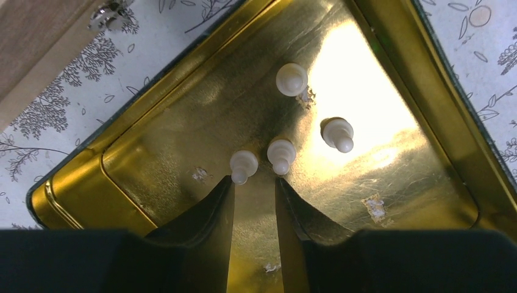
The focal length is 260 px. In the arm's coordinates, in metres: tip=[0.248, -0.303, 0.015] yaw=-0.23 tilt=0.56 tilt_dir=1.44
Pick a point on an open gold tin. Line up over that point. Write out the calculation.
Open gold tin: at (183, 130)
Where the gripper would land: (257, 177)
Offset right in the picture ≈ -0.042 m
Offset up in the picture ≈ 0.027 m
Picture right, in the arm's axes = (cos(yaw), sin(yaw)) = (cos(-0.23), sin(-0.23)) = (0.974, -0.228)
Picture up, in the arm's axes = (-sin(yaw), cos(yaw)) = (0.228, 0.974)
Move = offset right × picture right + offset up × picture up = -0.042 × (0.974, -0.228) + 0.027 × (0.228, 0.974) = (-0.035, 0.036) m
Goal = tip + move = (0.248, -0.303) + (-0.035, 0.036) = (0.213, -0.267) m
Distance to move = √((-0.035)² + 0.036²) = 0.050 m
Lined up before moving (within 0.02 m)? 0.050 ≥ 0.02, so no
